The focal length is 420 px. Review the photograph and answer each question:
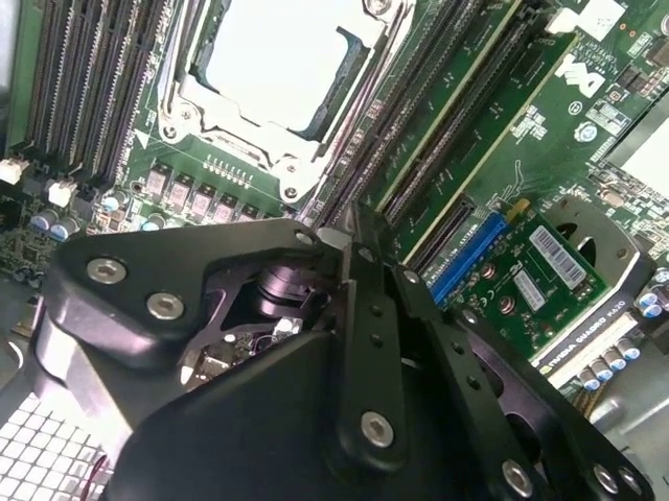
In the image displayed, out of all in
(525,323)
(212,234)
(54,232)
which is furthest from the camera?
(54,232)

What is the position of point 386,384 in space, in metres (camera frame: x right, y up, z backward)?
(0.010, -0.025, -0.075)

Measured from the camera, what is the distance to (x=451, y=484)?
0.222 feet

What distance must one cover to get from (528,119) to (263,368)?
14.8cm

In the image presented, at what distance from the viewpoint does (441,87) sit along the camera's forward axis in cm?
15.7

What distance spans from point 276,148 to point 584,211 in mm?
118

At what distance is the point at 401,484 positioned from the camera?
64mm

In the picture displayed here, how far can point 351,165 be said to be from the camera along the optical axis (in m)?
0.18

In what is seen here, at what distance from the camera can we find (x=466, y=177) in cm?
14.9

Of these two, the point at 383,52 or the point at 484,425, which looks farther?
the point at 383,52

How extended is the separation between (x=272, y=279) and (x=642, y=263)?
109mm

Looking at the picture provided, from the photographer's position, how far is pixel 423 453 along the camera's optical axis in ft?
0.23

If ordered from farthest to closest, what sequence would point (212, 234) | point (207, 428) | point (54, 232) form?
point (54, 232)
point (212, 234)
point (207, 428)

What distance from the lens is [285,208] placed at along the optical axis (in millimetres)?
188

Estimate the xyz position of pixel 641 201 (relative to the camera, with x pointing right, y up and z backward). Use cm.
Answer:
(13.6, 2.0, -18.1)

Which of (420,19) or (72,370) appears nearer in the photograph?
(72,370)

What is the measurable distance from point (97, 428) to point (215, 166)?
5.08 inches

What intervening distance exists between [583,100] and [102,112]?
0.19 metres

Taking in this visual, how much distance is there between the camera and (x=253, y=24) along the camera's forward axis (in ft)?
0.47

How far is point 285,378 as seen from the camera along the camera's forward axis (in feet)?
0.25

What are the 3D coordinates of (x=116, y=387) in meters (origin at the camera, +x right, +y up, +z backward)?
(-0.035, -0.023, -0.066)

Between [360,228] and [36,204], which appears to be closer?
[360,228]
